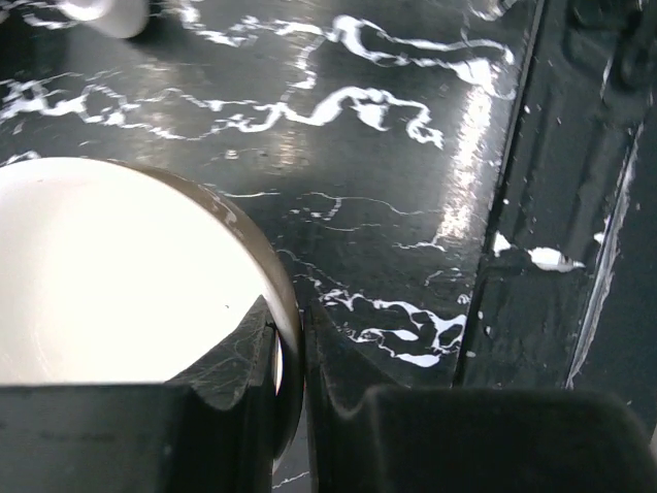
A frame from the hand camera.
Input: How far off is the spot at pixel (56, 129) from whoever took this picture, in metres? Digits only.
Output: 0.29
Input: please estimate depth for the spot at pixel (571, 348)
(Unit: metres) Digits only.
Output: 0.29
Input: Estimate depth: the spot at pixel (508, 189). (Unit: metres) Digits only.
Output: 0.27
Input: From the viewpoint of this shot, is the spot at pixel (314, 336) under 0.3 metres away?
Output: yep
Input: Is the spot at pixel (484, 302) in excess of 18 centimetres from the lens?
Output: yep
